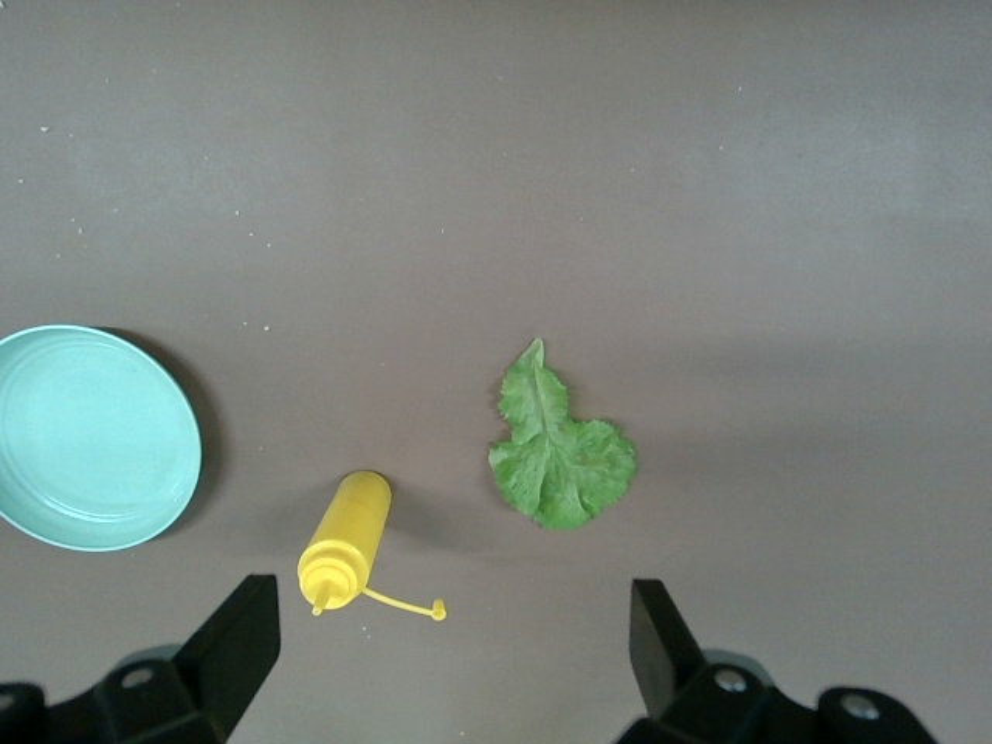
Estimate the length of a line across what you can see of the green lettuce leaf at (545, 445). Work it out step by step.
Real span ≈ 13.9 cm
Opposite edges: (501, 394), (601, 509)
Apparent span = √((601 − 501)² + (509 − 394)²) = 152 px
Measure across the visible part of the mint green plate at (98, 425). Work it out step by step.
Real span ≈ 19.5 cm
Opposite edges: (100, 330), (100, 551)
Apparent span = 551 − 330 = 221 px
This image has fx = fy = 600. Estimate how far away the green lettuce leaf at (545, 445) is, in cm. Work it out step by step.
Distance from the camera = focal length × real span ÷ apparent span = 600 × 13.9 ÷ 152 = 54.9 cm
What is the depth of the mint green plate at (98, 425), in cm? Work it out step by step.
Distance from the camera = focal length × real span ÷ apparent span = 600 × 19.5 ÷ 221 = 52.9 cm
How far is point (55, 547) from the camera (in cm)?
54.6
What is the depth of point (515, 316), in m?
0.507
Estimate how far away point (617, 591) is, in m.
0.568
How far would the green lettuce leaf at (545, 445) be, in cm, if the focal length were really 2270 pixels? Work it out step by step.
Distance from the camera = focal length × real span ÷ apparent span = 2270 × 13.9 ÷ 152 = 207.6 cm
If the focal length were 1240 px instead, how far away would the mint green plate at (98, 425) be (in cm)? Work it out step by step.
Distance from the camera = focal length × real span ÷ apparent span = 1240 × 19.5 ÷ 221 = 109.4 cm
